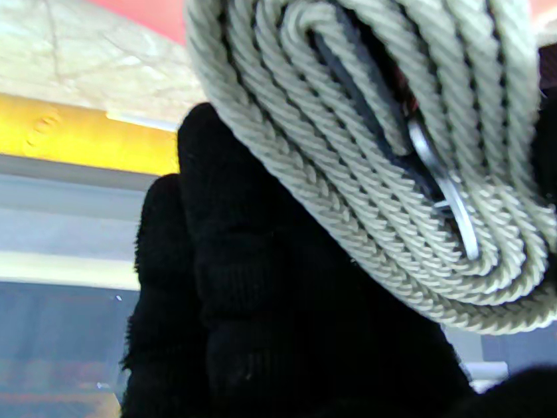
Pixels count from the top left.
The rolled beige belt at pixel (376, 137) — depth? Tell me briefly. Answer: Around 8.2 cm.
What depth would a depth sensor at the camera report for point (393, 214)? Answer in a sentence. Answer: It's about 8.9 cm away.
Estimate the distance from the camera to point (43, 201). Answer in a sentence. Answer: It's roughly 36.0 cm from the lens.
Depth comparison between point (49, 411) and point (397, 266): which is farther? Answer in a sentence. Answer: Point (49, 411) sits farther back.
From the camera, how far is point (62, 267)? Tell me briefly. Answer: Depth: 34.6 cm.
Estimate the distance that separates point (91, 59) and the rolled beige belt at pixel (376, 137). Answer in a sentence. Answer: That's roughly 29.3 cm.
